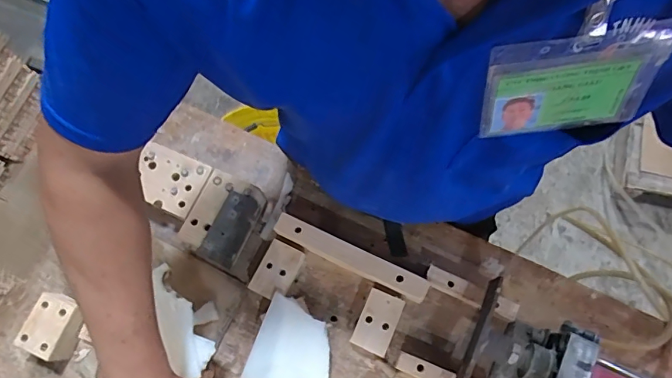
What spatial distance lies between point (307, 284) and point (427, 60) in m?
0.45

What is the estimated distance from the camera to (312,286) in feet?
2.15

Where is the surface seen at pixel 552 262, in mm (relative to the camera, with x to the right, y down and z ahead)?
(712, 242, 1511)

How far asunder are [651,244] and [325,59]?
164.6 centimetres

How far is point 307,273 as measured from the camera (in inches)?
26.04

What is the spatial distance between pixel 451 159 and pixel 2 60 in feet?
4.81

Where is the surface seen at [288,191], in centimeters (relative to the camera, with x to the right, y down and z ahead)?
(-7.1, 0.4, 69.3)

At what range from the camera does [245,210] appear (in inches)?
24.73

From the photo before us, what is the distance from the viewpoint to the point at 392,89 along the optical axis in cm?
30.9

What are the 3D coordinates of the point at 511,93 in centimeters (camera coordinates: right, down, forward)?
(11.3, -6.1, 29.6)

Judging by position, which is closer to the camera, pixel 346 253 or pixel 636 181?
pixel 346 253

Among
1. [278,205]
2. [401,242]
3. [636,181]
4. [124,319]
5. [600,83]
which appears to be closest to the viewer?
[600,83]

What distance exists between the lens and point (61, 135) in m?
0.37

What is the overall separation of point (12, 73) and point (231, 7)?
145.7 centimetres

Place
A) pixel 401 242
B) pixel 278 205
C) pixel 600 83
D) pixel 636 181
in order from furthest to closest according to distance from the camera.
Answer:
pixel 636 181 → pixel 278 205 → pixel 401 242 → pixel 600 83

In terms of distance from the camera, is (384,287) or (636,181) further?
(636,181)

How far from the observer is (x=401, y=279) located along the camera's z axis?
60.2cm

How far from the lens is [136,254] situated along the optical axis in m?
0.43

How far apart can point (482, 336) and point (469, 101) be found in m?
0.36

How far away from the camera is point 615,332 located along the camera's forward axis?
2.031ft

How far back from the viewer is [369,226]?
691mm

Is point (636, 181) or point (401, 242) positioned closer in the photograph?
point (401, 242)

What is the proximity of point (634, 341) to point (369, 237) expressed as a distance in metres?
0.38
